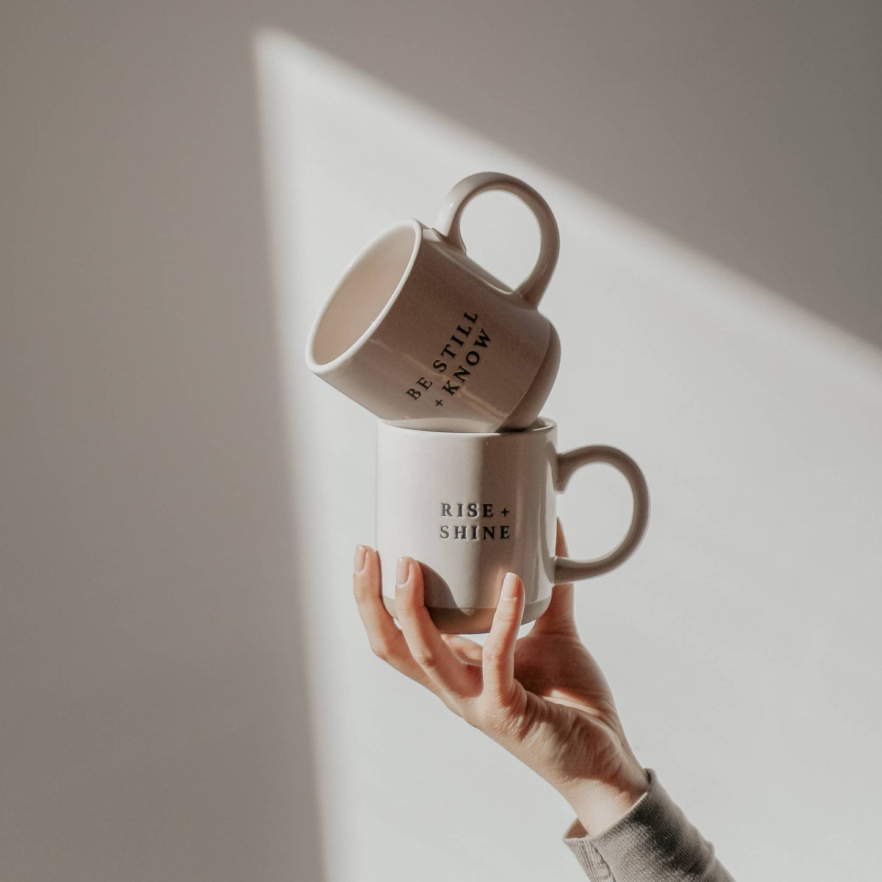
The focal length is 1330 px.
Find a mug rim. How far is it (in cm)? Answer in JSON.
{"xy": [505, 433], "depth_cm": 62.9}
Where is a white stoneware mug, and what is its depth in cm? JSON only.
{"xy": [484, 516], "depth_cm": 63.1}
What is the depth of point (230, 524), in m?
0.875
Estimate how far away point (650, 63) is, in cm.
88.6
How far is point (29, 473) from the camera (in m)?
0.829
